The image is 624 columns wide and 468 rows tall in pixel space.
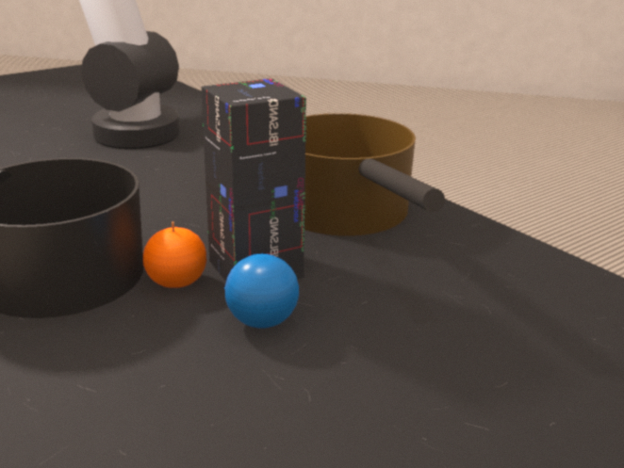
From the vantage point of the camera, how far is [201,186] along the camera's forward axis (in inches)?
38.28

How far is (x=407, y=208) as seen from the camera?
2.952ft

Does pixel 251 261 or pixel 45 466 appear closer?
pixel 45 466

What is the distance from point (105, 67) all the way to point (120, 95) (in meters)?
0.044

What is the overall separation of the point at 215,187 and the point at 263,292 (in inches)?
5.46

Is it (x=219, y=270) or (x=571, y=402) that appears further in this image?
(x=219, y=270)

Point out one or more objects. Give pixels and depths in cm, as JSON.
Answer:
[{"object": "ball", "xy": [261, 291], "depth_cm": 63.8}, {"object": "box", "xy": [254, 172], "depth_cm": 68.3}, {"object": "pot", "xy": [50, 252], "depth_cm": 65.7}]

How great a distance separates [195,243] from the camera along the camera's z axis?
72.1cm

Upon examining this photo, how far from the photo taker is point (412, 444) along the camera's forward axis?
54.3cm

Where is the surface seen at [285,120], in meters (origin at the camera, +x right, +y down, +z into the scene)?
(-0.025, -0.105, 0.676)

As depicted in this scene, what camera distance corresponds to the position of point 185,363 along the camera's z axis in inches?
24.72

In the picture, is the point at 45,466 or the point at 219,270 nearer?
the point at 45,466

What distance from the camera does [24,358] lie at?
63.0cm

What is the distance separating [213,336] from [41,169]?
0.285 meters

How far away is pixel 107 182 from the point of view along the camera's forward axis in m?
0.792

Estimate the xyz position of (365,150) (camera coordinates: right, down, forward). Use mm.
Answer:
(70, -110, 968)

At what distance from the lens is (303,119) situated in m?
0.684

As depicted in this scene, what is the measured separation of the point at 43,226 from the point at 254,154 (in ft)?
0.637
